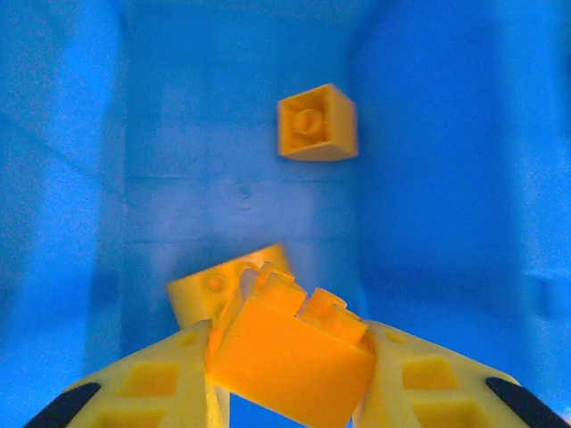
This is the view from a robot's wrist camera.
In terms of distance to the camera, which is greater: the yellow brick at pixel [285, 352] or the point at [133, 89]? The point at [133, 89].
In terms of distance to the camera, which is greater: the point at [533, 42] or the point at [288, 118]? The point at [288, 118].
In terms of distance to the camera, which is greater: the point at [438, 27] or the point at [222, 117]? The point at [222, 117].
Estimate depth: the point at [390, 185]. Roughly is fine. Approximately 17cm.
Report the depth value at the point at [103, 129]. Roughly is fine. Approximately 15cm.
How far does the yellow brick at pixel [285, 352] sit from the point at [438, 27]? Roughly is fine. Approximately 13cm.
